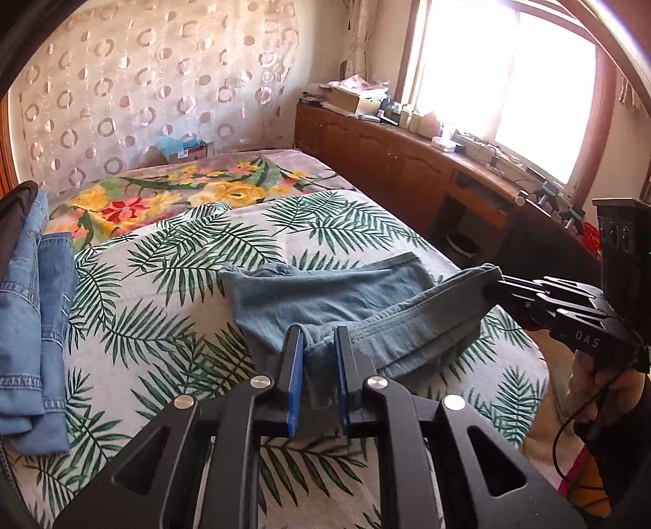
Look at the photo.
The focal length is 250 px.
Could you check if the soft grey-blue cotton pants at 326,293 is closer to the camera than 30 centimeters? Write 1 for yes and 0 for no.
1
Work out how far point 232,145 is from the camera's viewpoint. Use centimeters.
Roughly 163.7 centimeters.
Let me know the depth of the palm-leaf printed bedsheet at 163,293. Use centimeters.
Roughly 22.0 centimeters.
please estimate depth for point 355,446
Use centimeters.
Roughly 14.9 centimeters.
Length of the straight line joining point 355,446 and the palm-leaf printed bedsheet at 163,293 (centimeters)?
Roughly 22.3 centimeters.
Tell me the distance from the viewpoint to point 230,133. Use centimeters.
Roughly 157.3 centimeters.
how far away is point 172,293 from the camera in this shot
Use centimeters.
Roughly 22.3 centimeters.
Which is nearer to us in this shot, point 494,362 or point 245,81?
Point 494,362.
